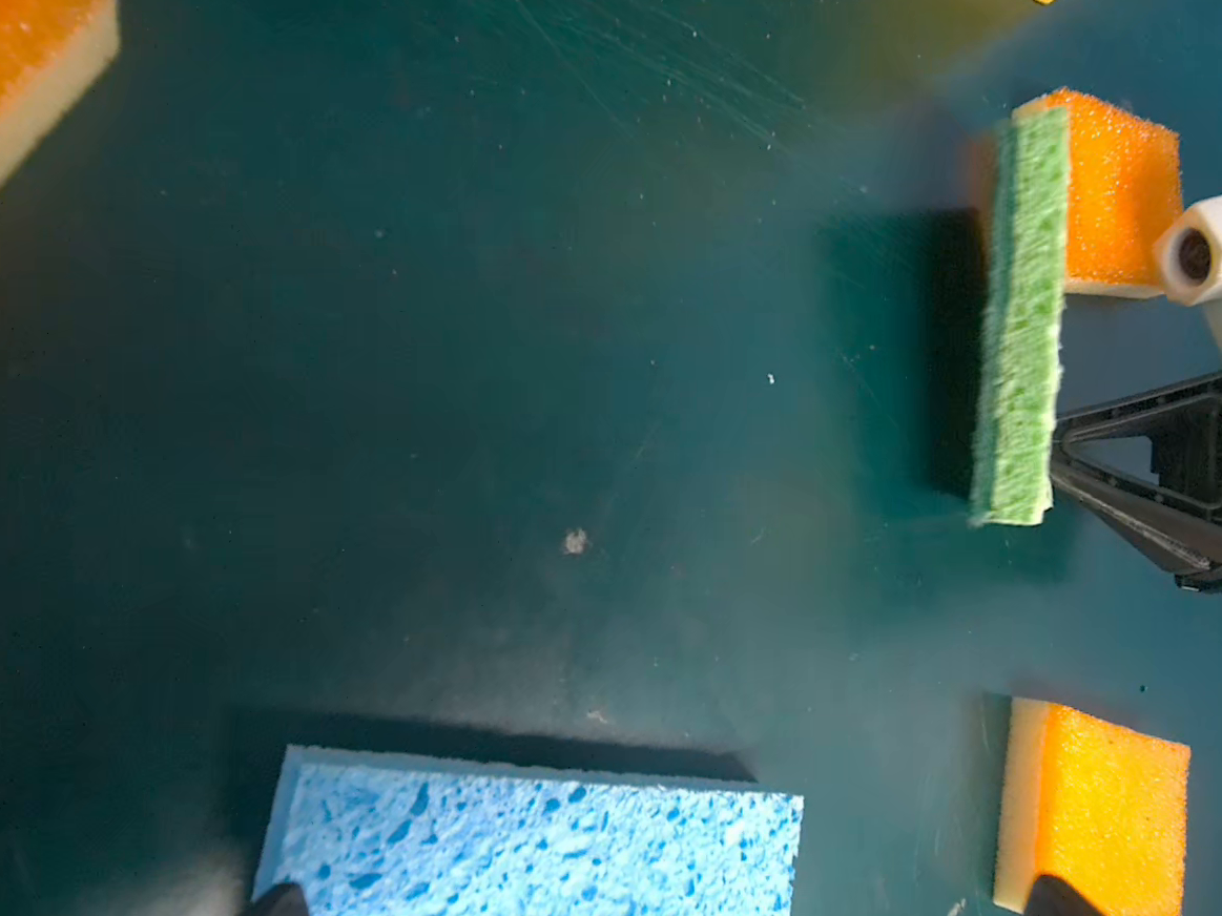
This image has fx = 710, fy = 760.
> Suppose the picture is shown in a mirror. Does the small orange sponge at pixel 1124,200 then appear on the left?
yes
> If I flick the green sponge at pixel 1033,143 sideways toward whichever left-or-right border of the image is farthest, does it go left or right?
left
